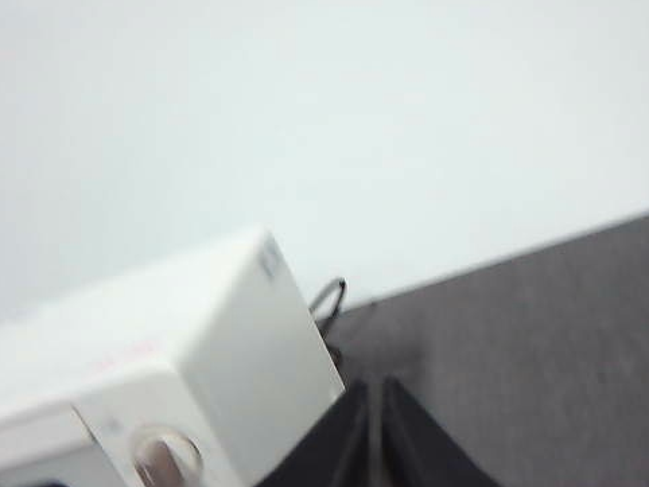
Question: The point at [178, 242] — depth? Roughly is fine.
Answer: about 79 centimeters

Question: How much distance separates the camera from the point at [559, 342]? Roughly is fine.
Answer: about 54 centimeters

Question: Measured from the camera, is the point at [435, 137] farther than the point at [607, 367]? Yes or no?
Answer: yes

Question: How much more distant from the viewpoint is the point at [377, 128] than the point at [630, 334]? Roughly is fine.
Answer: about 20 centimeters

Question: Give an estimate of the distance between the point at [607, 367] and the point at [559, 342]. Roughly is fine.
Answer: about 6 centimeters

Question: Along the viewing direction, how far away is the point at [177, 428]? Roughly is fine.
Answer: about 31 centimeters

Question: How far does the point at [435, 137] sit from the point at [630, 334]? Roughly is fine.
Answer: about 31 centimeters

Question: distance the point at [377, 128] and the point at [178, 242]
Roughly is fine.
Answer: about 30 centimeters

